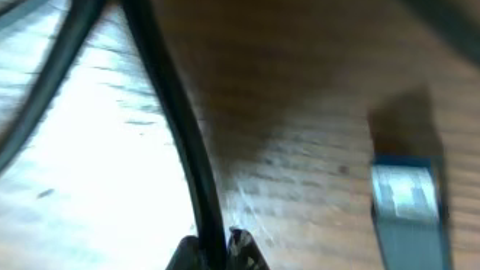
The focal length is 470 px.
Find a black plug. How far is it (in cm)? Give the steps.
Pixel: (408, 208)
Edges: (384, 268), (451, 262)
Apparent size = √((451 − 384)² + (268 − 262)²) = 67 px
Physical size ≈ 1.5 cm
Distance = focal length × physical size ÷ apparent size = 470 × 1.5 ÷ 67 = 10.5 cm
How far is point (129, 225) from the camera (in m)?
0.109
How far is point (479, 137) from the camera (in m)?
0.094
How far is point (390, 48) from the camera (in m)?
0.086
